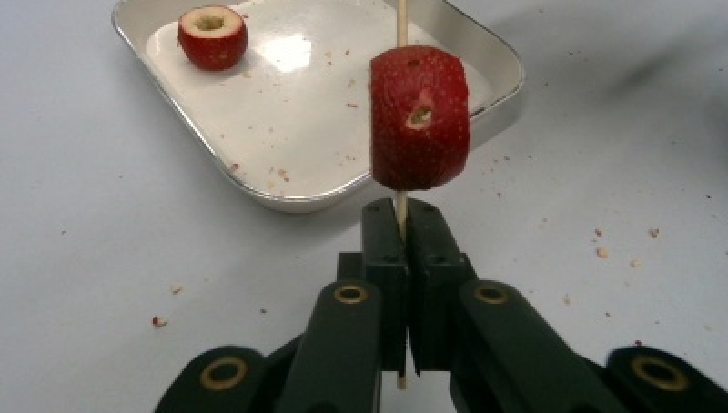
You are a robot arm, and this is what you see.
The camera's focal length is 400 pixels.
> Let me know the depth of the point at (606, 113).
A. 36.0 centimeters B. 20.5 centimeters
B
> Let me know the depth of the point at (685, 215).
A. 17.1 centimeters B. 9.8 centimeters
A
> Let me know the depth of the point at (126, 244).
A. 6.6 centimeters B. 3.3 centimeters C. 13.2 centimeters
C
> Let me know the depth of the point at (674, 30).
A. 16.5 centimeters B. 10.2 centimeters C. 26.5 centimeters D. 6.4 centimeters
C
